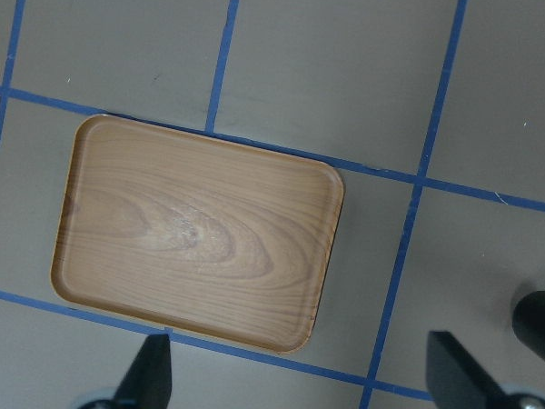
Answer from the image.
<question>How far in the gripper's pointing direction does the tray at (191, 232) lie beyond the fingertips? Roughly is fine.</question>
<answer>about 0.33m</answer>
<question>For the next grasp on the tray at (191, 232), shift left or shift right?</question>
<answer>left</answer>
